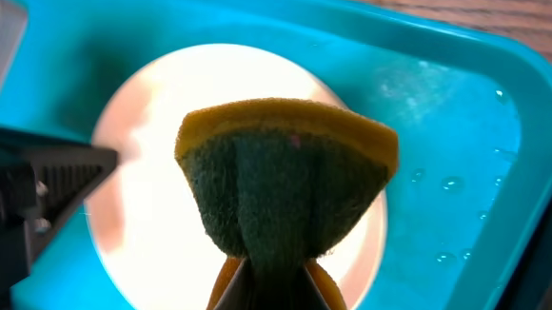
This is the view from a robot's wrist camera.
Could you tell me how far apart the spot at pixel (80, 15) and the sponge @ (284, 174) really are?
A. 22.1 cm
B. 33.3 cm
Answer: A.
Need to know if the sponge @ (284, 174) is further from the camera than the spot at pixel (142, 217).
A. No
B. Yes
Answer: A.
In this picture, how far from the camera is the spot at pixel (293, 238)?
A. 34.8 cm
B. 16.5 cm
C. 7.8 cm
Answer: C.
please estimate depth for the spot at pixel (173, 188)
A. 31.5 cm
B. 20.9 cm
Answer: B.
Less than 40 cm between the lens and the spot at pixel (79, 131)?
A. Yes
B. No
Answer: A.
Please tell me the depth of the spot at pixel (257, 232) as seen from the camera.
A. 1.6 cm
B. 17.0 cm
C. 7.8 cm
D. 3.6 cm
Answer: C.
